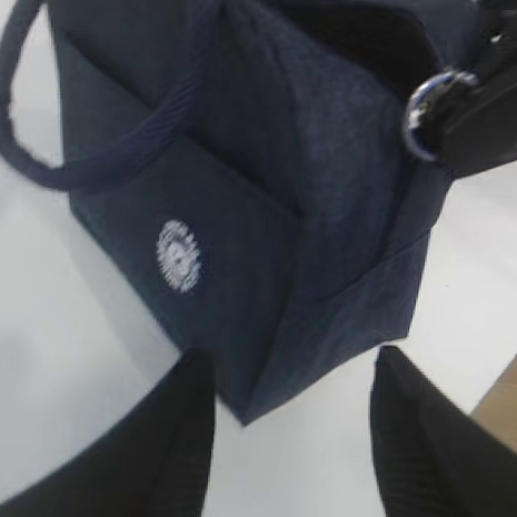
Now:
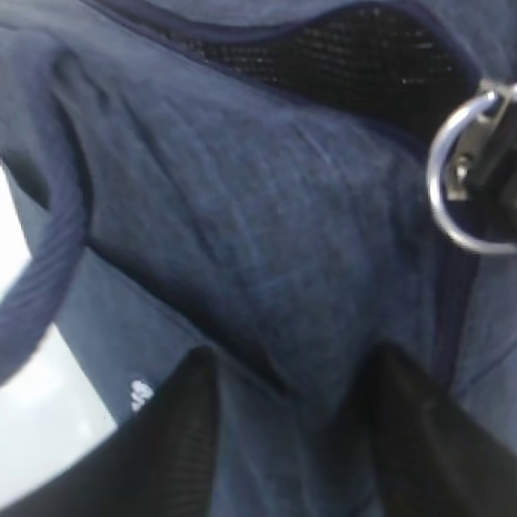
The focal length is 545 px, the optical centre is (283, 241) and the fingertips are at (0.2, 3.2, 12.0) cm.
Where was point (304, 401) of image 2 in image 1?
[313, 219]
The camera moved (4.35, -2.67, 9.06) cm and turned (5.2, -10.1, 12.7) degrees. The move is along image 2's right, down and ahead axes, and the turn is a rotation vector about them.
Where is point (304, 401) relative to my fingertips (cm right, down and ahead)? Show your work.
Same point in image 1: (313, 219)
Lens distortion: small
Without the rotation = (313, 219) rotated by (-5.2, 10.1, -12.7) degrees = (410, 251)
Shift in y = 251 − 401 = -150 px
Pixels from centre = 251 − 241 = 10 px
Depth = (focal length × move down − pixels from centre × move ahead) / shift = (545 × (-2.67) − 10 × 9.06) / (-150) = (-1455.15 − 90.6) / (-150) = -1545.75 / (-150) = 10.3 cm
Right of the camera = (x − centre x) × depth / focal length = (304 − 283) × 10.3 / 545 = 0.4 cm
Down from the camera = (y − centre y) × depth / focal length = (401 − 241) × 10.3 / 545 = 3.0 cm
Offset = (right, down, depth) − fingertips = (0.4, 3.0, 10.3) − (0.2, 3.2, 12.0) = (0.2, -0.2, -1.7) cm
Would closing now pinch that exact spot? yes
